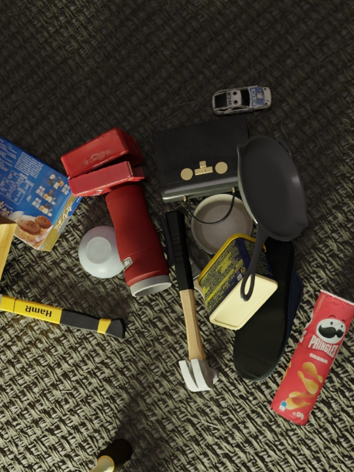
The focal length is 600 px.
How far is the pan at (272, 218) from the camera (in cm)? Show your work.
Edge pixels: (249, 138), (252, 294)
Physical size: about 26.6 cm
Apparent size = sqrt((252 - 249)^2 + (294 - 138)^2) = 156 px
Distance = focal length * physical size / apparent size = 600 * 26.6 / 156 = 102.3 cm
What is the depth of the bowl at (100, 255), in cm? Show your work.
Edge pixels: (101, 225), (101, 278)
Physical size: about 10.5 cm
Apparent size = 278 - 225 = 53 px
Distance = focal length * physical size / apparent size = 600 * 10.5 / 53 = 118.9 cm
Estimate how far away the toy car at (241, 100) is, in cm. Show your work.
Edge pixels: (211, 103), (271, 95)
Physical size: about 11.5 cm
Apparent size = sqrt((271 - 211)^2 + (103 - 95)^2) = 61 px
Distance = focal length * physical size / apparent size = 600 * 11.5 / 61 = 113.1 cm
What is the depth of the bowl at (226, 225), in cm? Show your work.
Edge pixels: (192, 235), (245, 207)
Physical size: about 11.4 cm
Apparent size = sqrt((245 - 192)^2 + (235 - 207)^2) = 60 px
Distance = focal length * physical size / apparent size = 600 * 11.4 / 60 = 114.0 cm
